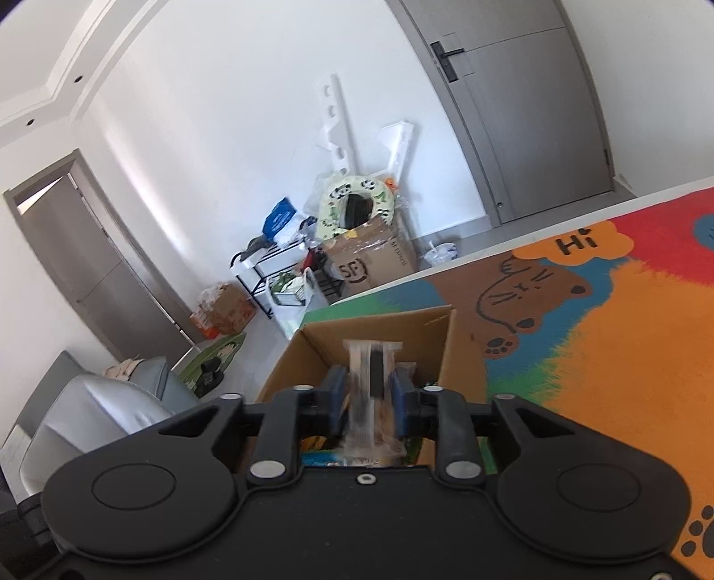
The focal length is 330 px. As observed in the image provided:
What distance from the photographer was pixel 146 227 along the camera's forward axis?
2.173 metres

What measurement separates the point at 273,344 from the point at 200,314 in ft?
2.789

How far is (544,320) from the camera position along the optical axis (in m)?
0.301

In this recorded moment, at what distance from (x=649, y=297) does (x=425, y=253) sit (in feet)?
5.550

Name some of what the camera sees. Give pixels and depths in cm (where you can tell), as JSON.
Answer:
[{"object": "box", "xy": [379, 330], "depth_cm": 27.0}, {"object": "colorful mat", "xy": [603, 335], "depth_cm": 24.8}, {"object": "clear-wrapped snack", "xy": [373, 379]}]

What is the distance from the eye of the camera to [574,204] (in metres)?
1.604

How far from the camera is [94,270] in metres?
1.938

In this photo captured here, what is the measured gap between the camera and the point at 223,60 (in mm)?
1427

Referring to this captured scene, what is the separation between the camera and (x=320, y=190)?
1560 millimetres

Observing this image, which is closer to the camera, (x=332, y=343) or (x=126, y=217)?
(x=332, y=343)

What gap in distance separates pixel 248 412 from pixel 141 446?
0.036m

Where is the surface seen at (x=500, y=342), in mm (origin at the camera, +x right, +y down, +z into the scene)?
(133, 48, 310)

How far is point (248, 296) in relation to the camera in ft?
8.100

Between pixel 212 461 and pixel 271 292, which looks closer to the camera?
pixel 212 461

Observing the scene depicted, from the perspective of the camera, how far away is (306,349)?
307 mm

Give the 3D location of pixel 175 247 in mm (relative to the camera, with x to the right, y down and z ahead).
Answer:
(-1531, -373, 2330)

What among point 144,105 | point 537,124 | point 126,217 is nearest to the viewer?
point 537,124

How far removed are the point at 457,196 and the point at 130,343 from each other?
8.542ft
